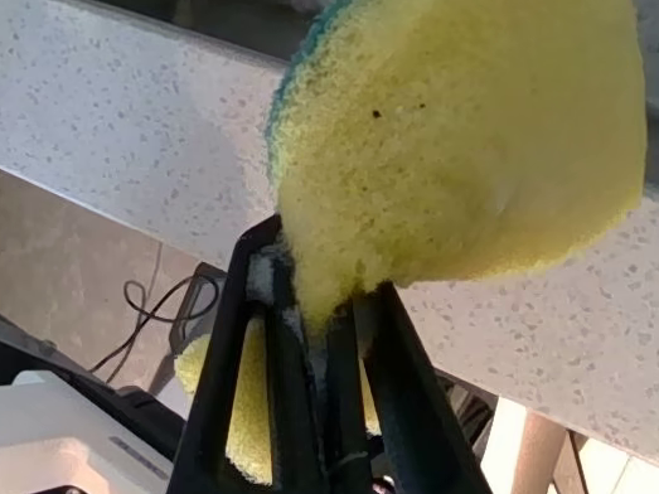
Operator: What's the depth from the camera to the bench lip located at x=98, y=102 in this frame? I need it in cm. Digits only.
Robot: 40.8
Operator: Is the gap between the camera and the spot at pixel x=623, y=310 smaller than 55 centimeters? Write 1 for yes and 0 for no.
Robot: 1
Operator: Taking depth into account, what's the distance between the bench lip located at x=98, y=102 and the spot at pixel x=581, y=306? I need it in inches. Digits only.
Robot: 9.8
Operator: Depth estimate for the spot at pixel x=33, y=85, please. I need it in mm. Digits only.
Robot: 423
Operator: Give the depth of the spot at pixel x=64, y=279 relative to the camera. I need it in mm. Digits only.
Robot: 1546
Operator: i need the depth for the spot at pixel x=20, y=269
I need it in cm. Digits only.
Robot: 159.1
